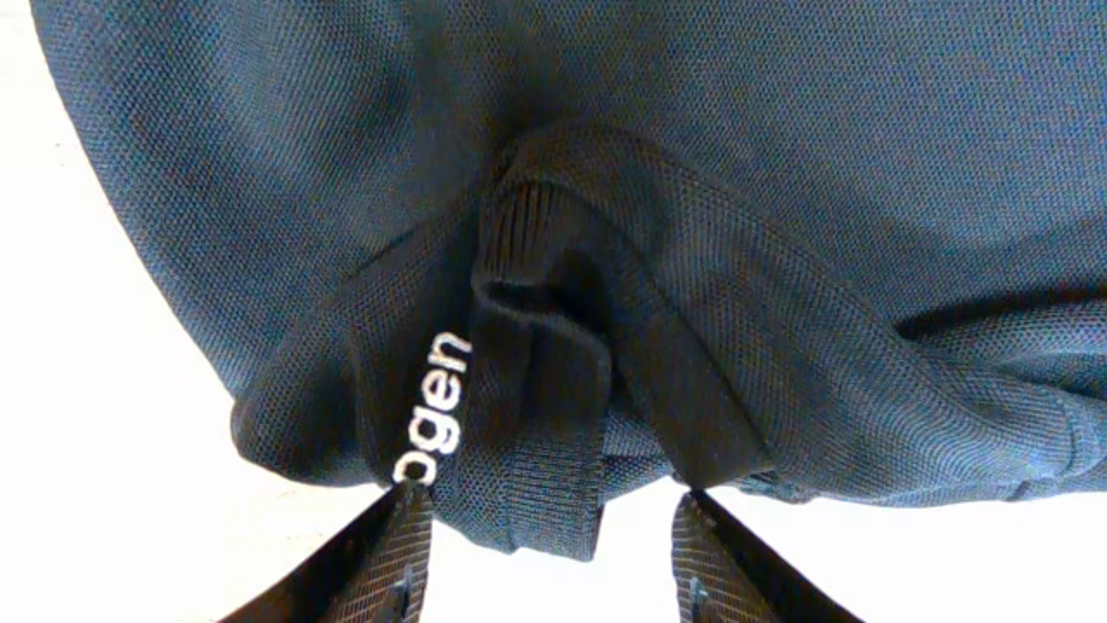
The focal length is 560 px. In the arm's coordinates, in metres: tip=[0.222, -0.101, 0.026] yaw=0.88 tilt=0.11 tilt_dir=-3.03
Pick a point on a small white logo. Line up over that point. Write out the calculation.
Small white logo: at (440, 388)
Spot straight below the gripper: (552, 496)
Error right in the image ~ -0.021 m
Error up in the image ~ 0.016 m
Image right, in the arm's axes = (cos(yaw), sin(yaw)) = (cos(0.88), sin(0.88)) = (0.637, 0.771)
Image up, in the arm's axes = (-sin(yaw), cos(yaw)) = (-0.771, 0.637)
Move = error right * image right + error up * image up = -0.021 * (0.637, 0.771) + 0.016 * (-0.771, 0.637) = (-0.026, -0.006) m
Target = tip + move = (0.222, -0.101) + (-0.026, -0.006) = (0.196, -0.107) m
Length of the move = sqrt((-0.026)**2 + (-0.006)**2) = 0.027 m
Already lined up (within 0.02 m)? 0.027 >= 0.02, so no
